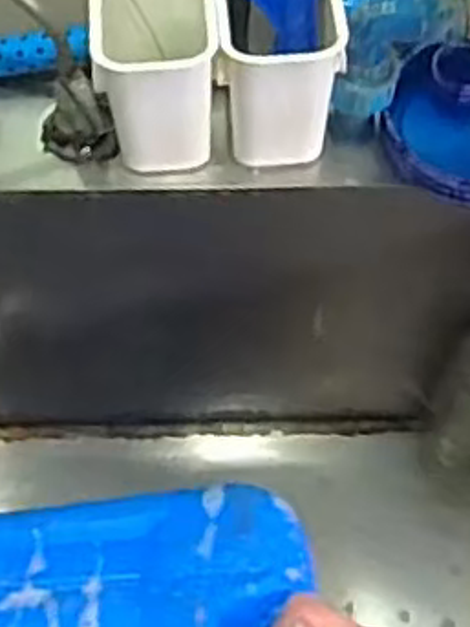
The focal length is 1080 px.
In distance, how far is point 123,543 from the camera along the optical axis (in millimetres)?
587

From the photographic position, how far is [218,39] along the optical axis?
0.596 metres

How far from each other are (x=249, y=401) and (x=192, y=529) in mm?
479

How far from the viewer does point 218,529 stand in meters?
0.585

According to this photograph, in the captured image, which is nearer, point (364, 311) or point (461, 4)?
point (461, 4)

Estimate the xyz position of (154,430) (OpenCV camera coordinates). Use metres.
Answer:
(-0.078, 0.113, 1.064)

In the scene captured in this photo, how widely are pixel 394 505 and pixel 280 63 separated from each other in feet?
1.740

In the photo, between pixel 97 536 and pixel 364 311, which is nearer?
pixel 97 536

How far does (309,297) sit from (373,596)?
27.3cm

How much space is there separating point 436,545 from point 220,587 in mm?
491

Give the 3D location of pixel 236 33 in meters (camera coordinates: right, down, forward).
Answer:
(0.001, -0.169, 0.641)

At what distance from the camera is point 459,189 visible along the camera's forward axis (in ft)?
2.189

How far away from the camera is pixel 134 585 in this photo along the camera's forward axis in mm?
556

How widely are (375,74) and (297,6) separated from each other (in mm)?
64

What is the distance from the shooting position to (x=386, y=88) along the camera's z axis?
0.659 meters

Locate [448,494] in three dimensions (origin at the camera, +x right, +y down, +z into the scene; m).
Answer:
(0.196, 0.165, 1.014)

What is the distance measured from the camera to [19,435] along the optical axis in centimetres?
106.1

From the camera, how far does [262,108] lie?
2.086ft

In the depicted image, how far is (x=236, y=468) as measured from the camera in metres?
1.038

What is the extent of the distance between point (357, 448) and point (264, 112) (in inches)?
19.22
